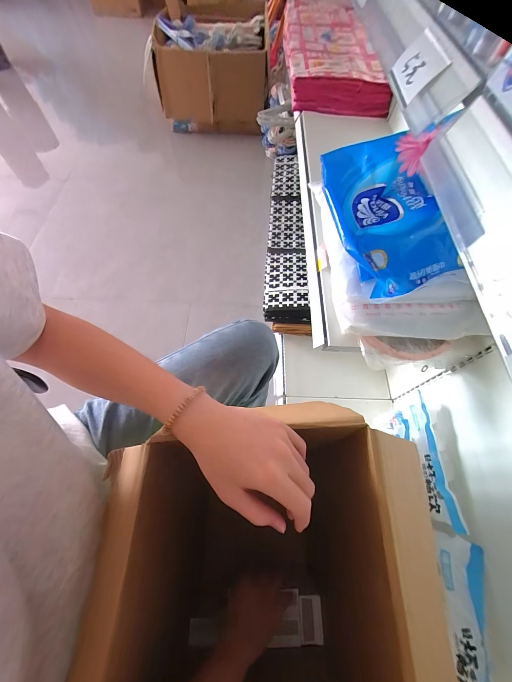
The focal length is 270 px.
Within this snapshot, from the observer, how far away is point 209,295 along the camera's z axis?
1.476 m

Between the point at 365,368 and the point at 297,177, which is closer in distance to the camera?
the point at 365,368

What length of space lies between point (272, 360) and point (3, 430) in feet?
1.072

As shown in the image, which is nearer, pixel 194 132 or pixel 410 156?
pixel 410 156

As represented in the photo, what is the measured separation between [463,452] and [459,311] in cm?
30.3

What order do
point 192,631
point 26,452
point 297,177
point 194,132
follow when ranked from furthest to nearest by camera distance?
point 194,132 > point 297,177 > point 192,631 > point 26,452

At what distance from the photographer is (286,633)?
44.3 cm

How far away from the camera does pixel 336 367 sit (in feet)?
3.020

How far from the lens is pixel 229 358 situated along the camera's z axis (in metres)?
0.410

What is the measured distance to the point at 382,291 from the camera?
49.7cm

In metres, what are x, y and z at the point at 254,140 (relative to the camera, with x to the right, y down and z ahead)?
(-0.011, -1.350, 1.837)

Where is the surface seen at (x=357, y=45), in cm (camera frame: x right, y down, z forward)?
(37.4, -108.8, 100.3)

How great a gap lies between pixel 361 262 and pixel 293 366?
536mm

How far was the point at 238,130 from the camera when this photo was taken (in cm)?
183.8

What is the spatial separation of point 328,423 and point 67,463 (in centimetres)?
27.1

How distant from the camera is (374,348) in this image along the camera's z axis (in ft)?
1.770

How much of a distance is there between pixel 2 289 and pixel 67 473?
190 mm

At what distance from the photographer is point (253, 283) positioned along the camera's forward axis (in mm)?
1413

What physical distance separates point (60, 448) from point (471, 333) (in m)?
0.684

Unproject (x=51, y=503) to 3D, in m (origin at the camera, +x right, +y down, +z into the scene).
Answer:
(-0.204, 0.162, 0.272)

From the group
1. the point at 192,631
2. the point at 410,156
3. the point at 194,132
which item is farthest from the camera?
the point at 194,132

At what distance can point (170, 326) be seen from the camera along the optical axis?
5.109ft

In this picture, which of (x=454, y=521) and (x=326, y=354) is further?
(x=326, y=354)
